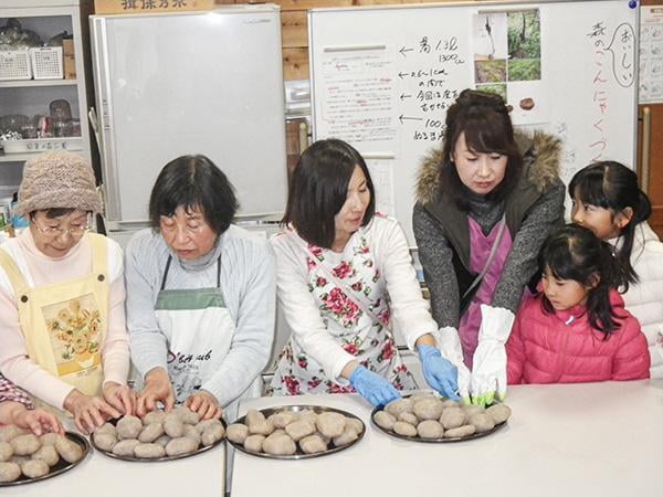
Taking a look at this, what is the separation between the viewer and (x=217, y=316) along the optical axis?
1803 millimetres

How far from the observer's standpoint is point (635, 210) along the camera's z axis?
2072 mm

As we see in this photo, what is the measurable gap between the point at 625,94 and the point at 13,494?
9.21ft

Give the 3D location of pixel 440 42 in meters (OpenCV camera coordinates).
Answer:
(0.41, -0.79, 3.26)

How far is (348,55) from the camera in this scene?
3.25m

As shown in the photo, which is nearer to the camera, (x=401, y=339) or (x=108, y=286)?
(x=108, y=286)

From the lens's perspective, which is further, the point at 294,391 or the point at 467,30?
the point at 467,30

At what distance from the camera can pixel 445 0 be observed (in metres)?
3.34

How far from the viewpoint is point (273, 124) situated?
3.16m

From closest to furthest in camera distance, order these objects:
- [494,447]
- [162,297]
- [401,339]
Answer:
[494,447], [162,297], [401,339]

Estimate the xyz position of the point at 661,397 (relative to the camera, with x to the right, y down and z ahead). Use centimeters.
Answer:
(66, 30, 170)

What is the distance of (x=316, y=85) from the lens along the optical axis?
326 cm

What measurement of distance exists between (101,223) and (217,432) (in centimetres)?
204

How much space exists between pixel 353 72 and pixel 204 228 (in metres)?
1.73

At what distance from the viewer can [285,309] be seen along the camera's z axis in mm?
1893

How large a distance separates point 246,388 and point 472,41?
198 centimetres

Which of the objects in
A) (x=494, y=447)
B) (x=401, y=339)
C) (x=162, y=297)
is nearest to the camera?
(x=494, y=447)

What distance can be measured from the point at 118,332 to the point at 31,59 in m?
1.86

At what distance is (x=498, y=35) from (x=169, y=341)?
2.04 m

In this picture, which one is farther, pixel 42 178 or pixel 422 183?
pixel 422 183

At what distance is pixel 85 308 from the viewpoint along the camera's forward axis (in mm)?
1787

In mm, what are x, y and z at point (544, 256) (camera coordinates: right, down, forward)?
(472, 18, 1898)

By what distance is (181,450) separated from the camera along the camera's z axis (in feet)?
4.79
